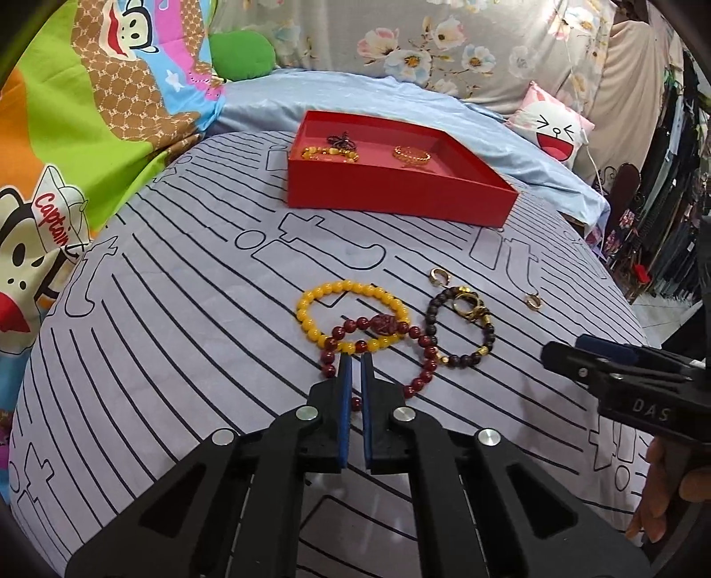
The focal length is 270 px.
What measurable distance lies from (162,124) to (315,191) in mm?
337

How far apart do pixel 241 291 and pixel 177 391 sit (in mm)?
79

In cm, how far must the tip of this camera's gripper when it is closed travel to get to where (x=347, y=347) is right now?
2.6

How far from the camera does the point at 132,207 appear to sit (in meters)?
0.216

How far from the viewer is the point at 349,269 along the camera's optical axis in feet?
0.658

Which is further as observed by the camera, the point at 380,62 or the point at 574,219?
the point at 380,62

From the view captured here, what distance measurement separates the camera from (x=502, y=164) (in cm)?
54.7

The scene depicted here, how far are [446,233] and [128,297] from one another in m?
0.282

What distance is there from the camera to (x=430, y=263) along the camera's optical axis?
22.0 centimetres

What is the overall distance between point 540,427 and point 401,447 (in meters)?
0.134

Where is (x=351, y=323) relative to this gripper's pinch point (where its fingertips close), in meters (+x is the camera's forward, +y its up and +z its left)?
(0.035, 0.014, 0.002)

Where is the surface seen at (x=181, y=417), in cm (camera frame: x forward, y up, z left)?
(11.0, -6.7, 9.1)

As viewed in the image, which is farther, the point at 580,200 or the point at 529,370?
the point at 580,200

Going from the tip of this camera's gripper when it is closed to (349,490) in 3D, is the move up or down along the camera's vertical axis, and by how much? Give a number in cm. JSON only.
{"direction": "down", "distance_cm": 5.9}

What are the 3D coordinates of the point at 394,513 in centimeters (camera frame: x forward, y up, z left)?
(9.6, -10.6, -1.8)

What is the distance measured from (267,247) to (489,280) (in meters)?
0.189

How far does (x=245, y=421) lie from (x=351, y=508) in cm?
6.7

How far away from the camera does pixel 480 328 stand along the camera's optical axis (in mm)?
182

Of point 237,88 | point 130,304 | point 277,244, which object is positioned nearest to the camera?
point 130,304

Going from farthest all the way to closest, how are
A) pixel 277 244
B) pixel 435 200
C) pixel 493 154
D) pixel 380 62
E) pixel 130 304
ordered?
pixel 380 62
pixel 493 154
pixel 435 200
pixel 277 244
pixel 130 304

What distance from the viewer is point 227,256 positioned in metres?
0.191

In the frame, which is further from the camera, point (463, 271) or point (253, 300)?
point (463, 271)

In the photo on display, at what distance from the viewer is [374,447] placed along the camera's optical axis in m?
0.067

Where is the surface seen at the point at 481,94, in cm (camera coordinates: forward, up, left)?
(100.6, 97.2, -63.3)

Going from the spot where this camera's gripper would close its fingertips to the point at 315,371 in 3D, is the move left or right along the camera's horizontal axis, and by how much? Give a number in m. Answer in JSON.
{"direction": "left", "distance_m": 0.022}

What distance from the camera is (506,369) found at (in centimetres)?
16.1

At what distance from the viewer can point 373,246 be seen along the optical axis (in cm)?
22.4
